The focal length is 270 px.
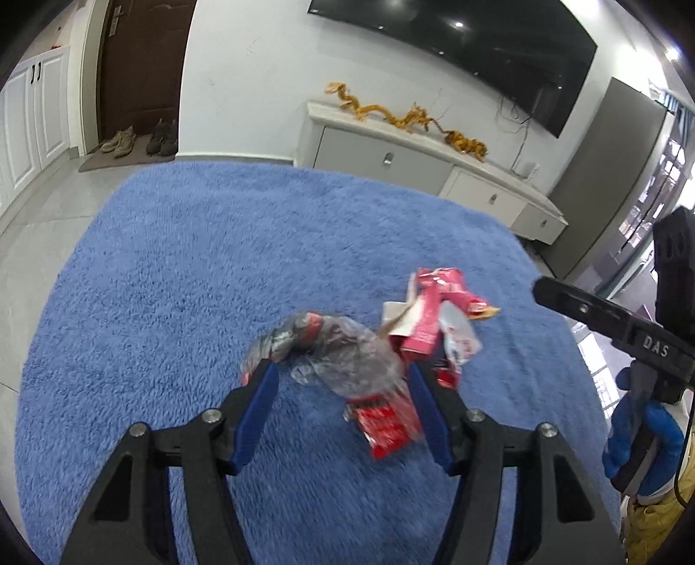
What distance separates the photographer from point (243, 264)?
0.200 m

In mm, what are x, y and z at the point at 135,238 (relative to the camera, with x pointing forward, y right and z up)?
(183, -187, 50)

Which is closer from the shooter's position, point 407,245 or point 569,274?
point 407,245

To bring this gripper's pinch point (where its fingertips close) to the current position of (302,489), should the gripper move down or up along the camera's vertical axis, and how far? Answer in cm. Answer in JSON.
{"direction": "down", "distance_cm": 6.9}

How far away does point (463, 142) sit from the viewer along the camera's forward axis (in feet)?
3.585

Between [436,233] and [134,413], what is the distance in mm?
341

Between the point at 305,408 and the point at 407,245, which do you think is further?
the point at 407,245

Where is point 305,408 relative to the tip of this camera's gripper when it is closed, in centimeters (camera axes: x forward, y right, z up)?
(1.4, -2.2, -3.2)

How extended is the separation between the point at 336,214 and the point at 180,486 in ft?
0.888

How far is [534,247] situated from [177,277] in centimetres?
232.4

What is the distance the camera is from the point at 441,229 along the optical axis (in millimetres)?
320

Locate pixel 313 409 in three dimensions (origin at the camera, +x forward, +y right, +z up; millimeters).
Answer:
(146, -18, -67)

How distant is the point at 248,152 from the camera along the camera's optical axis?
1114mm

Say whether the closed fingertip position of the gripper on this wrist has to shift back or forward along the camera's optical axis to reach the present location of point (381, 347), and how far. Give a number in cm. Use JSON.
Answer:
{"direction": "forward", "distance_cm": 2.2}

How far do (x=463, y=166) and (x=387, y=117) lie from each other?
409 millimetres

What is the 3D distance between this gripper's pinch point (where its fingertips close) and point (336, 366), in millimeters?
25

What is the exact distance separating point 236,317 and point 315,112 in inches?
37.71

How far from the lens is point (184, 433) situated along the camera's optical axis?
2.48 inches

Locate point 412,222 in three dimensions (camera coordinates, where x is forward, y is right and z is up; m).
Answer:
(0.308, 0.082, 0.086)

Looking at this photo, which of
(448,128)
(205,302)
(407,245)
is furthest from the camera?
(448,128)

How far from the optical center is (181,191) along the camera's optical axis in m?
0.239

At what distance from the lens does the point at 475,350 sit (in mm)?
175

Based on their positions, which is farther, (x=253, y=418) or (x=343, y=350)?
(x=343, y=350)

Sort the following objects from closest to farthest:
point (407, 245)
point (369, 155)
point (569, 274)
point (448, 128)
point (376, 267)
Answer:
point (376, 267)
point (407, 245)
point (369, 155)
point (448, 128)
point (569, 274)

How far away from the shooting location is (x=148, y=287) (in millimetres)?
161

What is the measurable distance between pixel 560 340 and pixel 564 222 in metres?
1.848

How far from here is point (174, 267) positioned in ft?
0.587
